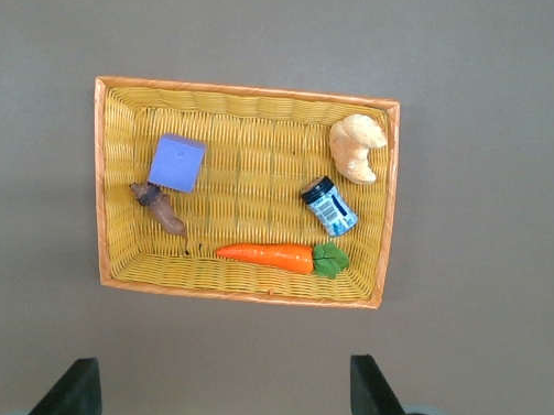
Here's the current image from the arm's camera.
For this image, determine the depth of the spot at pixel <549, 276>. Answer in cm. 66.8cm.
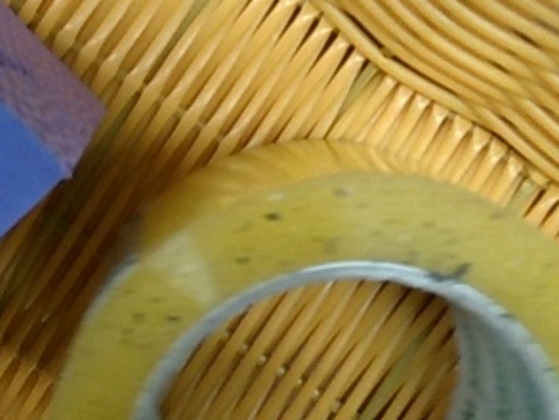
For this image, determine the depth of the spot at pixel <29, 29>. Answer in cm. 15.8cm.
